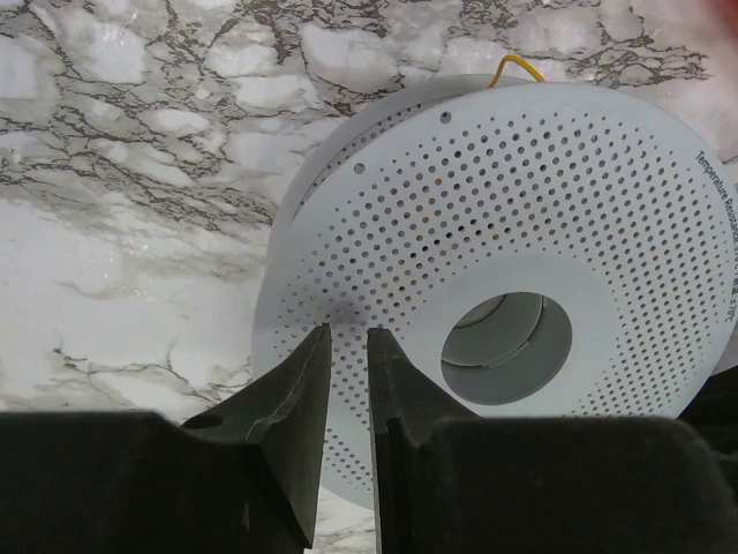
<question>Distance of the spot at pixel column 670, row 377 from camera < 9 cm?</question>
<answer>no</answer>
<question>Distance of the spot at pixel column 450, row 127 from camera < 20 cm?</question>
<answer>yes</answer>
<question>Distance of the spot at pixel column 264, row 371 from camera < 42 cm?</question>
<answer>yes</answer>
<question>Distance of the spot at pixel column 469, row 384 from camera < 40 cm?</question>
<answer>yes</answer>
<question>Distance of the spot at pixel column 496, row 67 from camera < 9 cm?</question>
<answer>no</answer>
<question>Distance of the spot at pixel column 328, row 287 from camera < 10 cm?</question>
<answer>no</answer>
